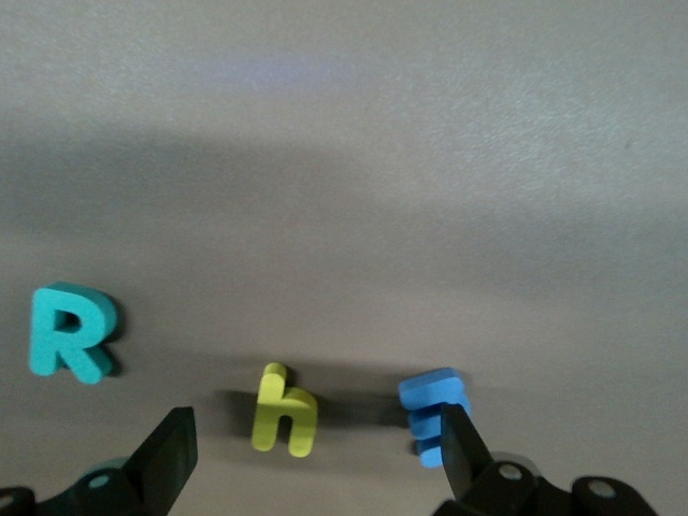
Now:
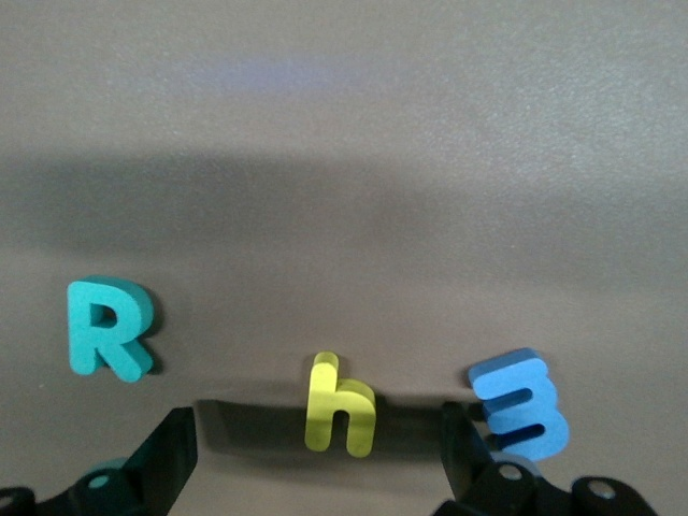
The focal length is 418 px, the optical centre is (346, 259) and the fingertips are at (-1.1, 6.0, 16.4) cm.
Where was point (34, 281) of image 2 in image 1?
out of view
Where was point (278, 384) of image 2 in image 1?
[229, 389]
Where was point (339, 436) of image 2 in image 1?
[282, 438]
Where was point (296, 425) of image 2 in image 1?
[243, 426]
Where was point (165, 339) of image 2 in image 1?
[125, 344]
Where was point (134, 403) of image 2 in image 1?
[91, 403]
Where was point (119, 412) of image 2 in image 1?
[76, 411]
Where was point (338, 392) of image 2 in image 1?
[284, 399]
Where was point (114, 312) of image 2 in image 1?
[78, 318]
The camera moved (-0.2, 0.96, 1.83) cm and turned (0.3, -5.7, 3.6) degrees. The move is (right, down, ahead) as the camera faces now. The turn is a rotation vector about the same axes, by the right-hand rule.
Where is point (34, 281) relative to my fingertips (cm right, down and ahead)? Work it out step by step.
In image 1: out of view, so can't triangulate
Depth: about 14.4 cm
Right of the camera: about -10.9 cm
Down from the camera: about 0.7 cm
From the fingertips = (right, down, depth) - fingertips = (-10.9, 0.7, 14.4) - (-1.1, 6.0, 16.4) = (-9.8, -5.3, -2.0) cm
Would the fingertips close on that exact spot? no
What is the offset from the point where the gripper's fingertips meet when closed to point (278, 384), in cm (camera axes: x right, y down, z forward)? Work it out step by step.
In image 1: (229, 389)
Lens distortion: small
Corrected for the turn = (229, 389) rotated by (-0.3, 5.7, -3.6) degrees = (281, 394)
Parallax in y = 394 - 384 = 10 px
Pixels from centre = 394 - 259 = 135 px
Depth = (focal length * move down - pixels from centre * move ahead) / parallax = (418 * 0.96 - 135 * 1.83) / 10 = (401.28 - 247.05) / 10 = 154.23 / 10 = 15.4 cm
Right of the camera = (x - centre x) * depth / focal length = (278 - 346) * 15.4 / 418 = -2.5 cm
Down from the camera = (y - centre y) * depth / focal length = (384 - 259) * 15.4 / 418 = 4.6 cm
From the fingertips = (right, down, depth) - fingertips = (-2.5, 4.6, 15.4) - (-1.1, 6.0, 16.4) = (-1.4, -1.4, -1.0) cm
Would the fingertips close on that exact spot? maybe
